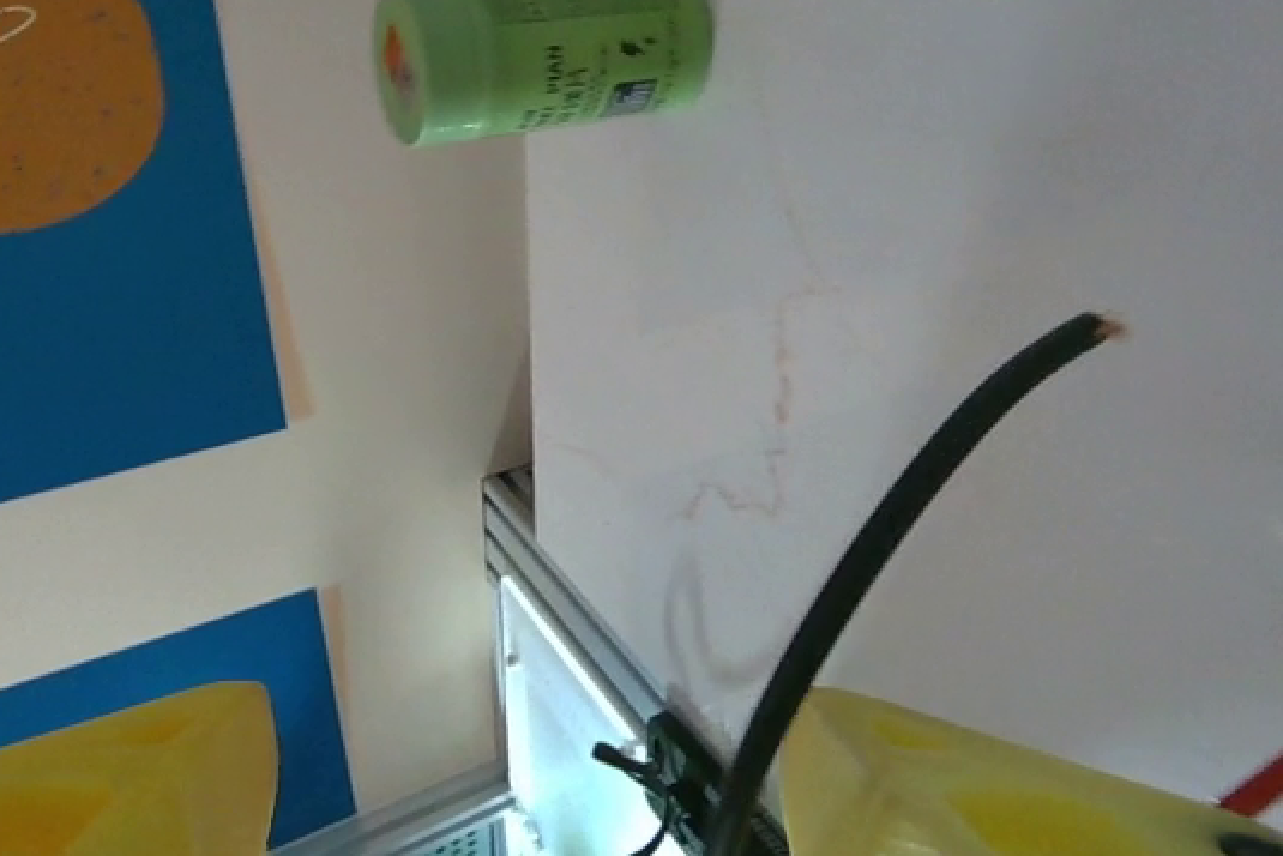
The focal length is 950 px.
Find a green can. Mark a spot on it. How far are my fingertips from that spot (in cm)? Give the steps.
Where the fingertips would meet: pixel (529, 727), depth ~ 9.4 cm
Green can: pixel (533, 53), depth ~ 29.5 cm
Forward = object depth - fingertip depth = 29.5 - 9.4 = 20.1 cm
Right of the fingertips ~ 0.4 cm
Down from the fingertips ~ -13.9 cm
Total distance = sqrt(forward**2 + right**2 + down**2) = sqrt(20.1**2 + 0.4**2 + (-13.9)**2) = 24.4 cm
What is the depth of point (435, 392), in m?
0.596
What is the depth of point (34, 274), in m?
0.459
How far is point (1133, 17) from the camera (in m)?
0.199
